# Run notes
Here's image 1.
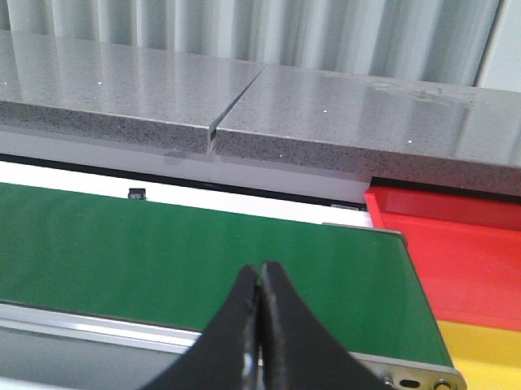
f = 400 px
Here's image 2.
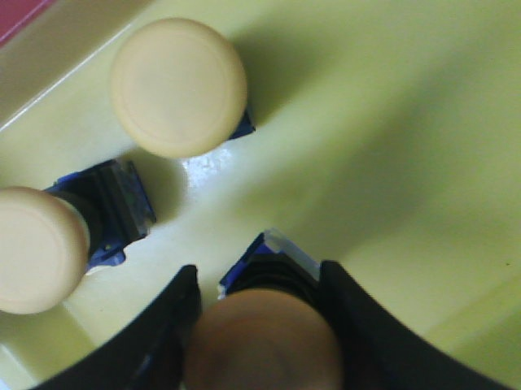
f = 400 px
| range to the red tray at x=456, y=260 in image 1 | 46.2 centimetres |
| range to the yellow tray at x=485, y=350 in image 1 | 32.9 centimetres |
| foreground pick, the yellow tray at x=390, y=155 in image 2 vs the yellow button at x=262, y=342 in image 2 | the yellow button |
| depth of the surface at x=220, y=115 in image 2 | 11.4 centimetres |
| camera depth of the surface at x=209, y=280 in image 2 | 20.0 centimetres |
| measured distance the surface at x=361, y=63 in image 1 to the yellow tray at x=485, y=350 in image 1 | 78.4 centimetres |
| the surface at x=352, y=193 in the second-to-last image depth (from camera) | 55.7 centimetres |
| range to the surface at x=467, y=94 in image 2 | 18.4 centimetres |
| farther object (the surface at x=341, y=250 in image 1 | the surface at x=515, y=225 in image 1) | the surface at x=515, y=225 in image 1 |
